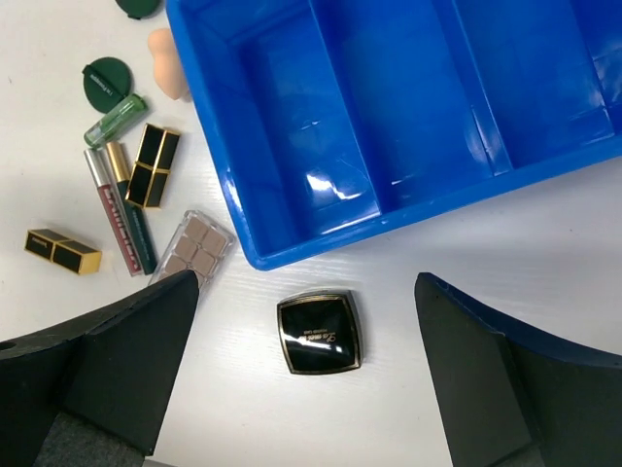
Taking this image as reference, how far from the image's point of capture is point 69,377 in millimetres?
75

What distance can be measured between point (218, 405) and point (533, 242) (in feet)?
1.02

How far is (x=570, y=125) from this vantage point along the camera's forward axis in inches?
10.43

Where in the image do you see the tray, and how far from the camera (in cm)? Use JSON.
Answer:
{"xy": [281, 117], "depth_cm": 32.0}

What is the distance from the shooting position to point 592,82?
0.853 ft

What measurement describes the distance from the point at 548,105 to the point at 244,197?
8.79 inches

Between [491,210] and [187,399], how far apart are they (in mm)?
328

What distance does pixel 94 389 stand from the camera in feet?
0.27

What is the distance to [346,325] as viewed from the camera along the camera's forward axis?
0.30 m

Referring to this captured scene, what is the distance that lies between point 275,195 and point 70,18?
29.0cm

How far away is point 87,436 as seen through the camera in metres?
0.08

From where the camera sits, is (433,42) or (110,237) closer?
(433,42)

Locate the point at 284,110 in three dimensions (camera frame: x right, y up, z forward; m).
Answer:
(-0.030, 0.101, 0.319)

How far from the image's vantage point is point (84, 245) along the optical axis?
1.261 ft

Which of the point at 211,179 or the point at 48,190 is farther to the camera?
the point at 48,190

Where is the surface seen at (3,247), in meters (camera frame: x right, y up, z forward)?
(-0.353, -0.019, 0.421)

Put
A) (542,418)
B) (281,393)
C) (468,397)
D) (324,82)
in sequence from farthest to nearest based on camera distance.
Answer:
(281,393), (324,82), (468,397), (542,418)

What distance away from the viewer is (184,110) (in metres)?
0.35
